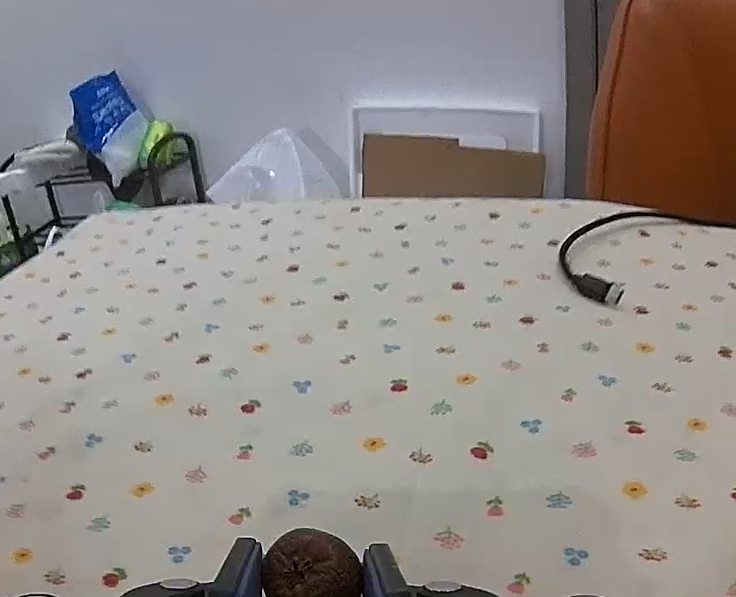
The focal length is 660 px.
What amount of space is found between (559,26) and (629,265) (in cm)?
127.9

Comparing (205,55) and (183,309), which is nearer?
(183,309)

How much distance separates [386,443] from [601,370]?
0.303ft

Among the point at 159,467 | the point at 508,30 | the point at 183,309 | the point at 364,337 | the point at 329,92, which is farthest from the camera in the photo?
the point at 329,92

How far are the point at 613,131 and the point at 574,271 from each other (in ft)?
0.48

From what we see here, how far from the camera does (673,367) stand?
0.815 feet

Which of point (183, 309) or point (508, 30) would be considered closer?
point (183, 309)

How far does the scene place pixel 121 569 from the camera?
7.07 inches

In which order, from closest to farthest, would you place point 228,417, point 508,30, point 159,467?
point 159,467
point 228,417
point 508,30

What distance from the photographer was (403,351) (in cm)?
27.2

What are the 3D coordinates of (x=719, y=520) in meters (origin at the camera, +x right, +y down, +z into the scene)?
(0.110, 0.064, 0.176)

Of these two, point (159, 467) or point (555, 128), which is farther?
point (555, 128)

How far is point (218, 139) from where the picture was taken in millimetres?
1789

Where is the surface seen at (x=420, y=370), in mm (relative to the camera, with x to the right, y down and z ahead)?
(20, 28, 260)

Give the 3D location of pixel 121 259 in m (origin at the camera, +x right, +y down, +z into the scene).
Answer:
(-0.152, -0.027, 0.395)

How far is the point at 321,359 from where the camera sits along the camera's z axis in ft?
0.89

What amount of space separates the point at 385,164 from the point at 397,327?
1.37 metres

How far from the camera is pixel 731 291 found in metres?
0.30

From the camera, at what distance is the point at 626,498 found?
189mm

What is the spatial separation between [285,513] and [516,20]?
1.48 metres

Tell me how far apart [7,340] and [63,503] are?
149mm

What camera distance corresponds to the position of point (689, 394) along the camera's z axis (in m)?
0.23

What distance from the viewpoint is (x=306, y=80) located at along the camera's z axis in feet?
5.38
